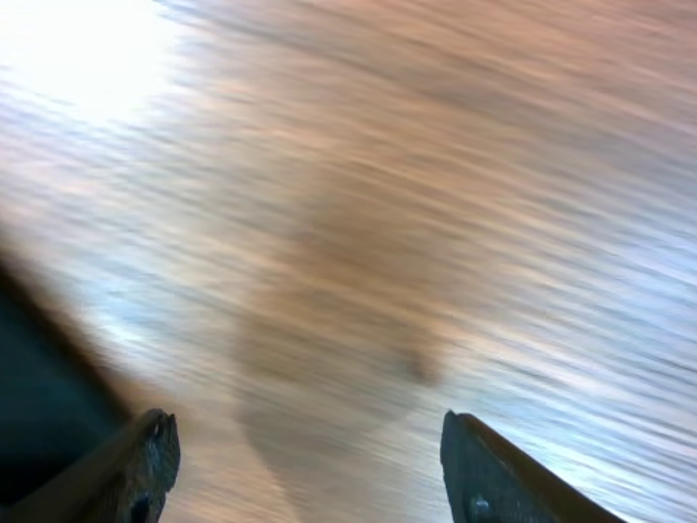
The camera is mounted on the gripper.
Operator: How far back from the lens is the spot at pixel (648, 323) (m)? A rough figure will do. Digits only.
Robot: 0.10
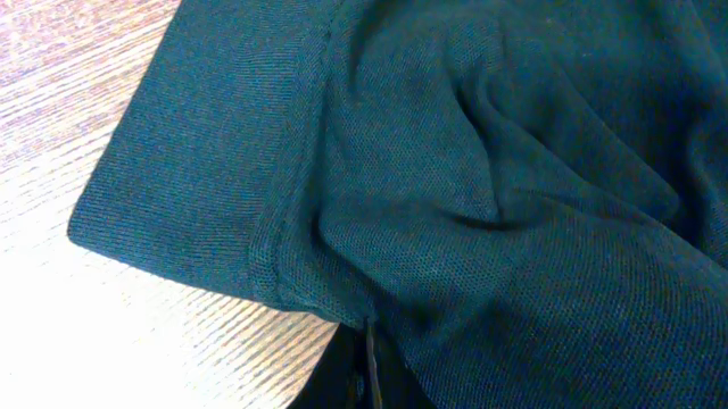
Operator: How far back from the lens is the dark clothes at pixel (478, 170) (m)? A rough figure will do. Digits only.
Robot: 0.12
